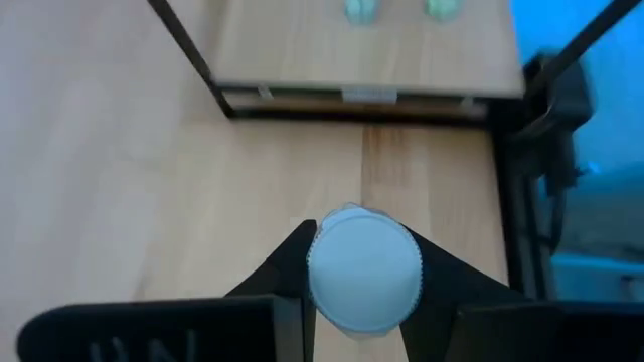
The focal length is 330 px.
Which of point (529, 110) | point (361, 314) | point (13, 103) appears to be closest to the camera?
point (361, 314)

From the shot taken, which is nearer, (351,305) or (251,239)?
(351,305)

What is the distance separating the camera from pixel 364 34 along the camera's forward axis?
0.219m

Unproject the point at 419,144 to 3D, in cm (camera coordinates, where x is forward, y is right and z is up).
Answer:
(24.2, 7.0, 3.0)

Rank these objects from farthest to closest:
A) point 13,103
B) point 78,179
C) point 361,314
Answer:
1. point 13,103
2. point 78,179
3. point 361,314

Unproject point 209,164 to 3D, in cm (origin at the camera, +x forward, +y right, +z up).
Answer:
(23.6, -8.4, 1.4)

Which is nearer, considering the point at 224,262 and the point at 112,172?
the point at 224,262

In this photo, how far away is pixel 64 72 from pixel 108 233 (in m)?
0.150

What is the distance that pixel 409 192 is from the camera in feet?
0.749

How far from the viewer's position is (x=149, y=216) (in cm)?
22.3

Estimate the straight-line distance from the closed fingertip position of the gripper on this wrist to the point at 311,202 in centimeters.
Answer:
11.8

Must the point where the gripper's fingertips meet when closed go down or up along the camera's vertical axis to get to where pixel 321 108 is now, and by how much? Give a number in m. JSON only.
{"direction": "up", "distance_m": 0.074}

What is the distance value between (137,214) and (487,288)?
0.227 metres

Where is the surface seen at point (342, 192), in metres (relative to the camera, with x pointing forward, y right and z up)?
(0.228, 0.012, -0.006)

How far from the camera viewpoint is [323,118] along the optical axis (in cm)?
24.6

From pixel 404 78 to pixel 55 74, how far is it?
27.8 centimetres

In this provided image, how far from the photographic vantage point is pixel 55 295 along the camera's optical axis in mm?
204

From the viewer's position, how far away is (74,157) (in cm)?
23.9

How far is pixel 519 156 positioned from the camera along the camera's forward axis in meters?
0.226

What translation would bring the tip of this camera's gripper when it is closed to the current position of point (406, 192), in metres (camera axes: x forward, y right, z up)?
(0.119, 0.047, 0.013)

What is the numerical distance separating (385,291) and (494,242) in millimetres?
180

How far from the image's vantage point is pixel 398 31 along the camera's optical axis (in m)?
0.220

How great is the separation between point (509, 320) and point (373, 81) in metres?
0.182

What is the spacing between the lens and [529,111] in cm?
20.3

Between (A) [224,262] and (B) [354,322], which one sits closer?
(B) [354,322]

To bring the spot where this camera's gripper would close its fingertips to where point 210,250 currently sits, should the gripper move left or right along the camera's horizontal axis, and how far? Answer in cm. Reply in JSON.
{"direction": "left", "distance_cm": 8.5}

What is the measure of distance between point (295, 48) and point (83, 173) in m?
0.177
